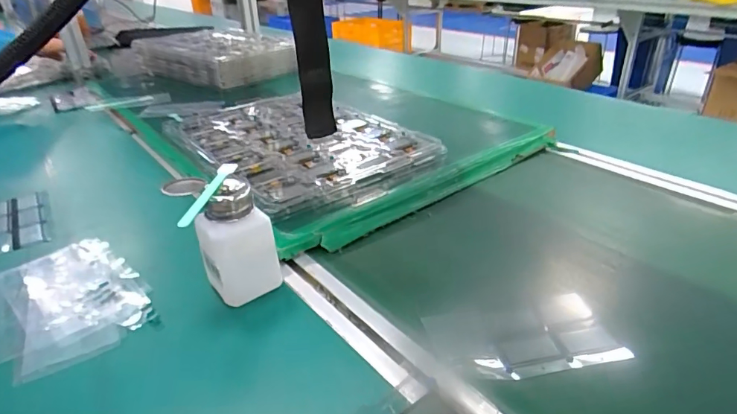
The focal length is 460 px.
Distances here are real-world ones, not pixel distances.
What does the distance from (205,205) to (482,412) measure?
247mm

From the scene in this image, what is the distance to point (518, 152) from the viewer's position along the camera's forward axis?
646 mm

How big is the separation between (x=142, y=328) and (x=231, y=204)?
130 mm

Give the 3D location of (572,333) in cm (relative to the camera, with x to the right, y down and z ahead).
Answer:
(16.4, 10.2, 37.0)

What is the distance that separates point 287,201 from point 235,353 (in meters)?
0.190

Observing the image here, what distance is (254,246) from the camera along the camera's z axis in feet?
1.255

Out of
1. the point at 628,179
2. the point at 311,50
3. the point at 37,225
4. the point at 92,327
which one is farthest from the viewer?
the point at 628,179

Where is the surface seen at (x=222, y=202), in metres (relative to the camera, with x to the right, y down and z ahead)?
(-0.114, -0.004, 0.359)

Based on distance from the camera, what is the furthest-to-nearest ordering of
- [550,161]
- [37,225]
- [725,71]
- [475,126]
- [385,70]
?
[725,71]
[385,70]
[475,126]
[550,161]
[37,225]

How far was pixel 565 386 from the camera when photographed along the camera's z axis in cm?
35.0

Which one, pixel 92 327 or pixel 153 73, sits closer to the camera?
pixel 92 327

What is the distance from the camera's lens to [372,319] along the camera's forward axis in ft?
1.257

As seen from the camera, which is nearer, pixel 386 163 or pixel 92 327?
pixel 92 327

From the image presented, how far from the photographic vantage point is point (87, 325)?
0.387 metres

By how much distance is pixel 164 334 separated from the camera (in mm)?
379

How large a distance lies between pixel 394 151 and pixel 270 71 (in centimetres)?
48.5

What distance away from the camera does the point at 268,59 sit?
964mm

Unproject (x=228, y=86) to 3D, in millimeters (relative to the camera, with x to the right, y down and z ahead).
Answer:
(-293, -251, 960)

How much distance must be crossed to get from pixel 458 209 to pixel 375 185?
0.335 feet

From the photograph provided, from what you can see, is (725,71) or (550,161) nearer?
(550,161)

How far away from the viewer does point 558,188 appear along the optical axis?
568 millimetres

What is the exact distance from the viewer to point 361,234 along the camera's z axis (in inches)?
19.26

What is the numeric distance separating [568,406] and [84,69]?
1175 millimetres
